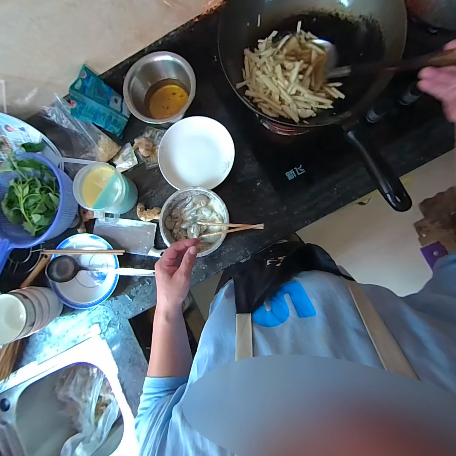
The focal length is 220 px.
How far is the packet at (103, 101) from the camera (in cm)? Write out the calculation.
Opposite edges: (70, 85), (128, 121)
Actual span ≈ 18.1 cm
Span in the image = √((128 − 70)² + (121 − 85)²) = 68 px
Distance = focal length × actual span ÷ span in the image = 220 × 18.1 ÷ 68 = 58.6 cm
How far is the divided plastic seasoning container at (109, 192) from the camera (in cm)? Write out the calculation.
Opposite edges: (72, 189), (137, 189)
Actual span ≈ 17.3 cm
Span in the image = 137 − 72 = 65 px
Distance = focal length × actual span ÷ span in the image = 220 × 17.3 ÷ 65 = 58.6 cm
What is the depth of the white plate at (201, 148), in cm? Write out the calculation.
Opposite edges: (157, 154), (235, 153)
Actual span ≈ 21.5 cm
Span in the image = √((235 − 157)² + (154 − 153)²) = 78 px
Distance = focal length × actual span ÷ span in the image = 220 × 21.5 ÷ 78 = 60.6 cm
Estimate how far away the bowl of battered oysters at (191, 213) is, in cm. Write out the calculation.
Opposite edges: (158, 222), (229, 222)
Actual span ≈ 18.7 cm
Span in the image = 229 − 158 = 71 px
Distance = focal length × actual span ÷ span in the image = 220 × 18.7 ÷ 71 = 57.9 cm
